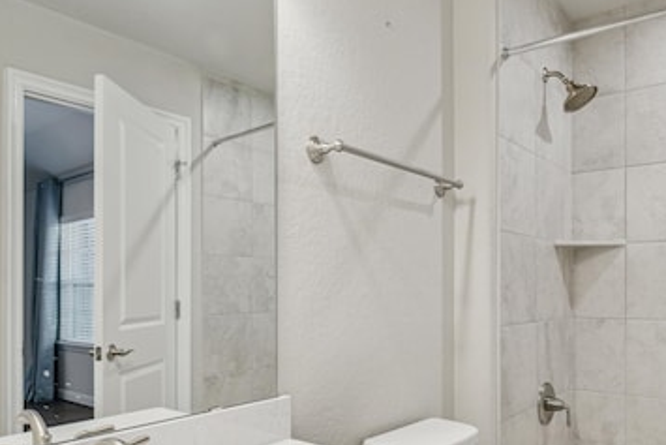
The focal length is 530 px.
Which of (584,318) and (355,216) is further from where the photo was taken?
(584,318)

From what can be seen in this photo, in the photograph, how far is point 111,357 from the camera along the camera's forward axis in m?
0.99

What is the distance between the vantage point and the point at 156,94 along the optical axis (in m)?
1.14

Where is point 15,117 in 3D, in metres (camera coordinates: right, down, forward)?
(-0.49, -0.16, 0.92)

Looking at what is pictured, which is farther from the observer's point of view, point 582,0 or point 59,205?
point 582,0

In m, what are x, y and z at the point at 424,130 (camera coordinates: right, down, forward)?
(0.31, -0.30, 1.81)

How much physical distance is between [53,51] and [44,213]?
0.27m

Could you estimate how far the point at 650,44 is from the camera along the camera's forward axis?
2.32 metres

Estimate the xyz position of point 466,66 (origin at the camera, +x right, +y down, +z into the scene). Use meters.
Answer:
(0.48, -0.54, 1.95)

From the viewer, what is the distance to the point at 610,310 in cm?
228

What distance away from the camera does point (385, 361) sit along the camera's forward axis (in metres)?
1.53

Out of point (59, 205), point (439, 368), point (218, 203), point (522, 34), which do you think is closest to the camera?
point (59, 205)

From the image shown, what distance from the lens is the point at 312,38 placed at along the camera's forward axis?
4.69ft

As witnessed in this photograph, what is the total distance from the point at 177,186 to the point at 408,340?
2.82 feet

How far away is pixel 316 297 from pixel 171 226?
0.41 m

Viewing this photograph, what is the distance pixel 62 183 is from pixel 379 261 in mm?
854

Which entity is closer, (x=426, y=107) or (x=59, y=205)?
(x=59, y=205)

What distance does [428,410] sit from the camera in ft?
5.52

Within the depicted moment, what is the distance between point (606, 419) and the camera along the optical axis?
223 cm

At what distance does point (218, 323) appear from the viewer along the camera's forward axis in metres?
1.16

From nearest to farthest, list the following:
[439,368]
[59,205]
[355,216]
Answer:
[59,205]
[355,216]
[439,368]

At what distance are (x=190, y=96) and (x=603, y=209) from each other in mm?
1950

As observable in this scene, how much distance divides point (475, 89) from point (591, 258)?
41.0 inches
